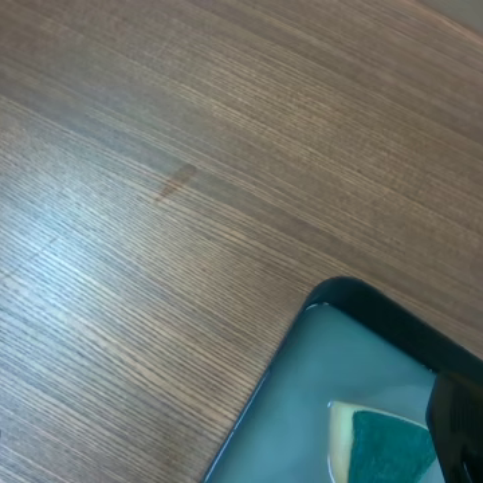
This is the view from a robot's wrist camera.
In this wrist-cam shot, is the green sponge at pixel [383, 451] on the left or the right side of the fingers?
Right.
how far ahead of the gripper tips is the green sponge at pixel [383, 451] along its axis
8.4 centimetres.
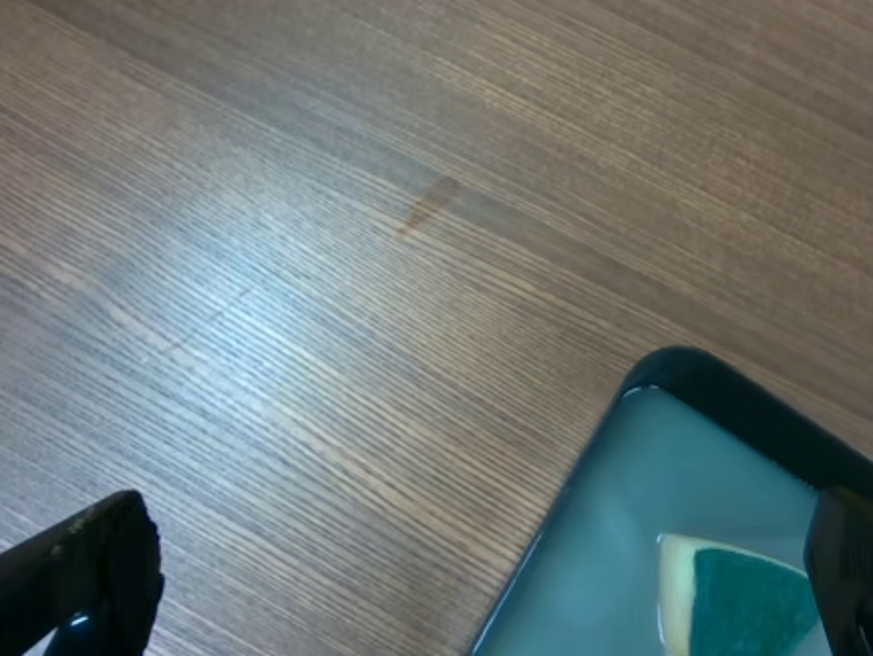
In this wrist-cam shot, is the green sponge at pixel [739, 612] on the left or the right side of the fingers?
Right.
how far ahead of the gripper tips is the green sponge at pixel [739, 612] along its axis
8.3 centimetres.
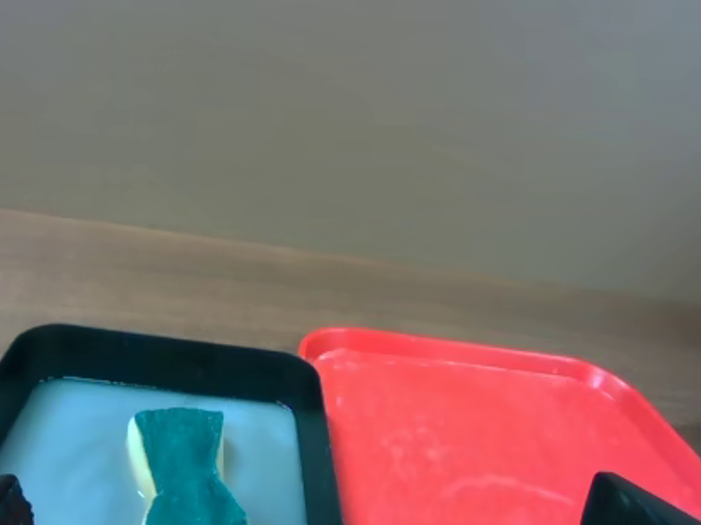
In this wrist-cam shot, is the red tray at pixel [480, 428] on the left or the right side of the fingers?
Right.
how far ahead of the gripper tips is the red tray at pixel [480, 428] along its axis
25.6 centimetres.
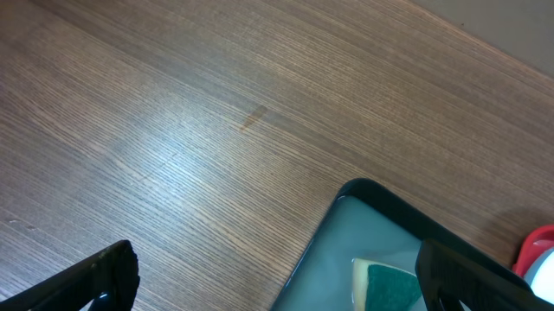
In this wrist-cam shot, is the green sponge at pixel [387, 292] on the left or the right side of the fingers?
Right.
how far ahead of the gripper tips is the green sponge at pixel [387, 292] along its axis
8.3 centimetres.
